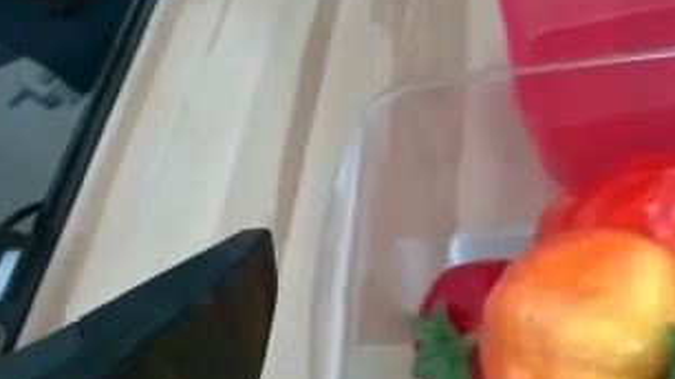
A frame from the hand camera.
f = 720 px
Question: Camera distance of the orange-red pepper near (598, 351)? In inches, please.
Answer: 7.4

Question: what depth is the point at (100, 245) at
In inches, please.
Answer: 16.8

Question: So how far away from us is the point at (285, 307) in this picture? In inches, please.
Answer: 14.5

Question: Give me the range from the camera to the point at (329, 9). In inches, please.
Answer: 18.7

